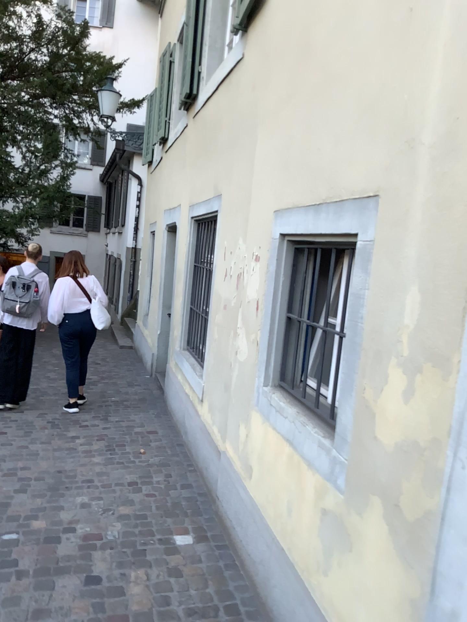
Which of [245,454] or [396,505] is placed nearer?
[396,505]

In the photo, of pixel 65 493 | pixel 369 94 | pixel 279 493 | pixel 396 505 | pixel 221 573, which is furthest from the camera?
pixel 65 493

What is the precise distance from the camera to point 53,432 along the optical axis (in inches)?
181

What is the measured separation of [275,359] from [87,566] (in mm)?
1407

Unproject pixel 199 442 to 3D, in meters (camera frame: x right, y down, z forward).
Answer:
(-0.25, 1.05, 3.91)

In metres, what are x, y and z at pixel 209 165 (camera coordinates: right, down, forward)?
(-0.20, -1.20, 4.43)

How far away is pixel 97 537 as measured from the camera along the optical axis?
2883 mm

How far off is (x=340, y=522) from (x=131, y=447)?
2.90 meters

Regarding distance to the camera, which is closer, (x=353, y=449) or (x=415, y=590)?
(x=415, y=590)

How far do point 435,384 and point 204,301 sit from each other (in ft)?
10.9

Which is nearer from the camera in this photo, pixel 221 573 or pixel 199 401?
pixel 221 573

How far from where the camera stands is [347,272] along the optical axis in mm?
1998

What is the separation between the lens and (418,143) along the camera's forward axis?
1451 millimetres

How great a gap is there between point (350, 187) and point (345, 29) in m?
0.64

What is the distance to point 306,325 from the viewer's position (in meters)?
2.44

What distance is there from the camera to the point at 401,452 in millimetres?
1437

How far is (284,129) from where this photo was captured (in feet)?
8.52

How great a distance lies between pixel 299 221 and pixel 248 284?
85 centimetres

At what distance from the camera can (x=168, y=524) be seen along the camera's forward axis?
10.1ft

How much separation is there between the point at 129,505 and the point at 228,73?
317 cm

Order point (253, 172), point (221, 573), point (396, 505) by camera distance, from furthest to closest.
point (253, 172)
point (221, 573)
point (396, 505)

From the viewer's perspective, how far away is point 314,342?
2.27 m

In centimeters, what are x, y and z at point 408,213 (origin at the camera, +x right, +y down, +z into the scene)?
(51, -26, 149)
